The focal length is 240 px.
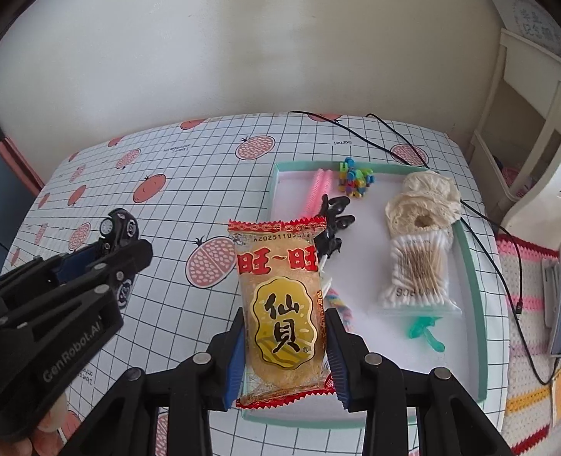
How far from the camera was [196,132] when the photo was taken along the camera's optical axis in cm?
46.0

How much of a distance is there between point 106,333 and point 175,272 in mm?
213

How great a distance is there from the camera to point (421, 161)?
1.088 feet

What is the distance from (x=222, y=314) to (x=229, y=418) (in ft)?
0.37

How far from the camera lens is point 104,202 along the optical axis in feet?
1.26

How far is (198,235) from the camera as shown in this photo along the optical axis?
0.975 ft

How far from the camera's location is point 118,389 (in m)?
0.05

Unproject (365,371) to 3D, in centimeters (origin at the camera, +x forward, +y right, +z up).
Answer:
(6.8, 3.0, -4.9)

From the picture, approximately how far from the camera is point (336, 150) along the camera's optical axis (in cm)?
36.2

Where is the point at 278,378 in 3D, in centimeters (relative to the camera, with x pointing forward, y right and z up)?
(9.1, -0.1, -6.7)

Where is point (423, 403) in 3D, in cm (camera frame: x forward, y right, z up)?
(5.4, 5.1, -6.0)

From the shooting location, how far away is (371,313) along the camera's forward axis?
8.29 inches

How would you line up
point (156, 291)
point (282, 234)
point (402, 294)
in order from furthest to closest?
point (156, 291)
point (402, 294)
point (282, 234)

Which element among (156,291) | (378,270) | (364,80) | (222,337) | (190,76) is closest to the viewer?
(222,337)

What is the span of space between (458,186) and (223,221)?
359mm

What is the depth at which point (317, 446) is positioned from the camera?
0.14m

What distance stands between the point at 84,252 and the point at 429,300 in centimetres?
27.5

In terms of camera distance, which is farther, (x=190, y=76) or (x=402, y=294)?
(x=190, y=76)

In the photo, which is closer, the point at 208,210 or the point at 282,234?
the point at 282,234

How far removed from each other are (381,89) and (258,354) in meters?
0.53

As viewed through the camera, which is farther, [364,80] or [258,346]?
[364,80]

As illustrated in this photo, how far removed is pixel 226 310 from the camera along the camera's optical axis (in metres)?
0.23

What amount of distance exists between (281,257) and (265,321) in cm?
3.2
